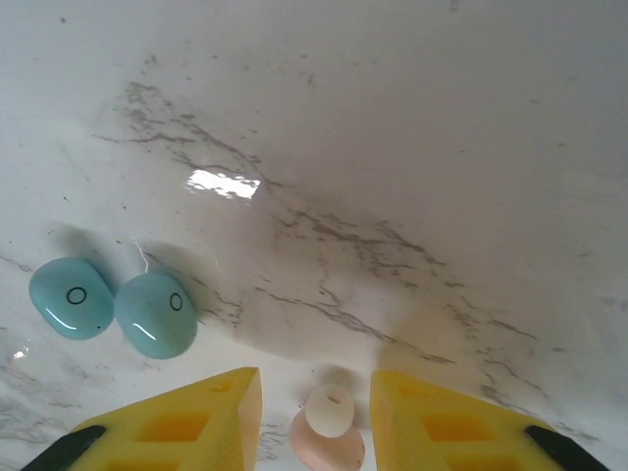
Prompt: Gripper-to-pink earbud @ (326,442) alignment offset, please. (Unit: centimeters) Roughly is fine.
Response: right by 0 centimeters and down by 2 centimeters

